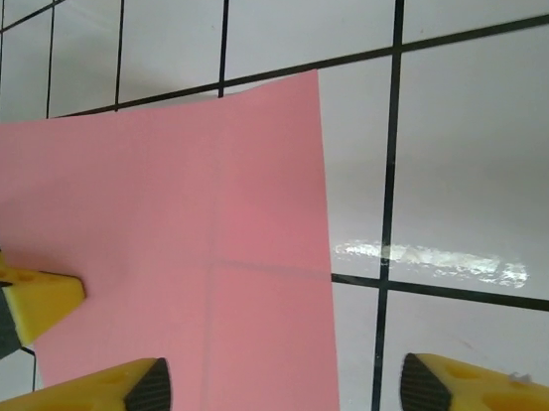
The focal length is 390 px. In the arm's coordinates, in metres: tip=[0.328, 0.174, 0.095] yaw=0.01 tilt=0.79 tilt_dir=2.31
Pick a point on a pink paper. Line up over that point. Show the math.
Pink paper: at (185, 209)
Where the gripper would land: (398, 327)
Gap right in the picture ≈ -0.124 m
Gap up in the picture ≈ 0.061 m
Picture right, in the arm's axes = (cos(yaw), sin(yaw)) = (cos(0.01), sin(0.01)) = (1.000, 0.010)
Picture up, in the arm's axes = (-sin(yaw), cos(yaw)) = (-0.010, 1.000)
Move = gap right * picture right + gap up * picture up = -0.124 * (1.000, 0.010) + 0.061 * (-0.010, 1.000) = (-0.125, 0.060) m
Target = tip + move = (0.328, 0.174) + (-0.125, 0.060) = (0.203, 0.234) m
Distance to move = sqrt((-0.125)^2 + 0.060^2) = 0.139 m
Lined up before the move (within 0.02 m)? 0.139 >= 0.02, so no
